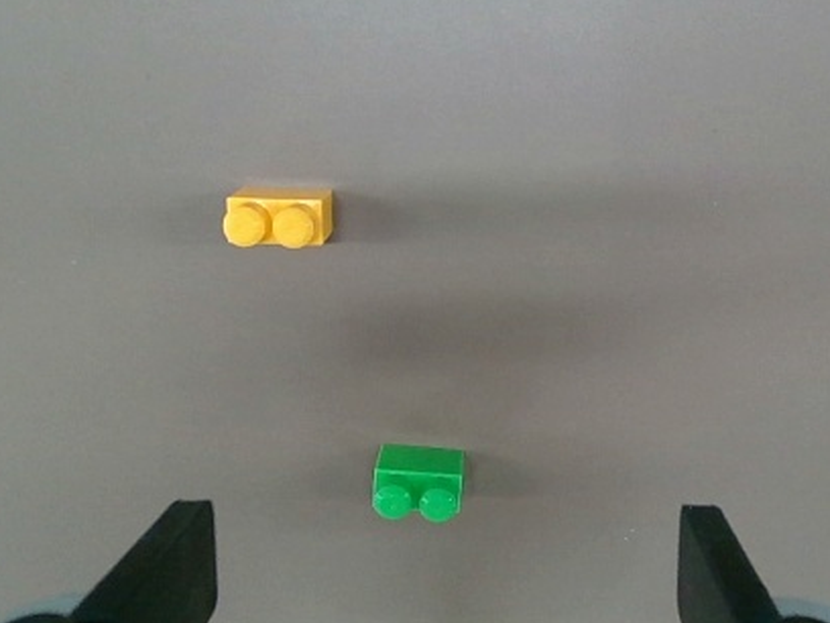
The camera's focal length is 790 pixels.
[INFO] tool-frame move to the yellow block: 14.0 centimetres to the left, then 3.7 centimetres up, then 34.3 centimetres forward.
